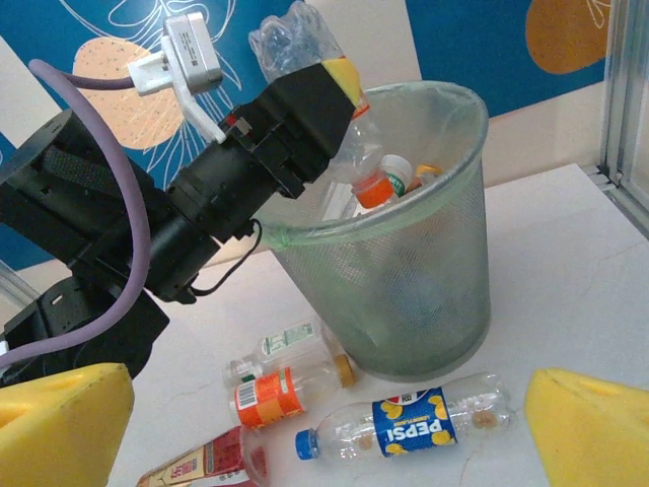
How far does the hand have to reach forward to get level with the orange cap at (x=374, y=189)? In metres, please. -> The approach-axis offset between the TCP and the orange cap at (x=374, y=189) is 0.269 m.
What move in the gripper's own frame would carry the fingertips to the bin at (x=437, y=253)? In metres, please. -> The hand-frame displacement from the fingertips to the bin at (x=437, y=253) is 0.098 m right, 0.093 m down and 0.242 m forward.
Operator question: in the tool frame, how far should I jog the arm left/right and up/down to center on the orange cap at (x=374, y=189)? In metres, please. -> The alignment correction needed for the orange cap at (x=374, y=189) in the end effector's frame is 0.042 m right and 0.044 m down.
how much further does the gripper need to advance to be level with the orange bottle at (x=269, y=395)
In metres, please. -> To be level with the orange bottle at (x=269, y=395), the gripper must still advance 0.280 m.
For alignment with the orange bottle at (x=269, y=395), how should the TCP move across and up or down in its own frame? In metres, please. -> Aligning the claw with the orange bottle at (x=269, y=395) in the gripper frame takes 0.069 m left and 0.310 m down.
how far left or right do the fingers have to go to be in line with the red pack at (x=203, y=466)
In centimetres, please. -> The side-to-side move that centers the gripper on the red pack at (x=203, y=466) is 13.6 cm left.
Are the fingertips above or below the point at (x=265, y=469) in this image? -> In the image, the fingertips are above the point at (x=265, y=469).
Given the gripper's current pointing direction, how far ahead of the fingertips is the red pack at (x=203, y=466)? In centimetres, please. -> To be level with the red pack at (x=203, y=466), the gripper must still advance 21.1 cm.
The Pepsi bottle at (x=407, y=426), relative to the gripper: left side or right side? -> To grasp the Pepsi bottle at (x=407, y=426), the jaws have to slide right.
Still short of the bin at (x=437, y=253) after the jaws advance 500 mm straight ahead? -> No
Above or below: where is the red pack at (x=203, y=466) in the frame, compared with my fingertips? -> The red pack at (x=203, y=466) appears below the fingertips in the frame.
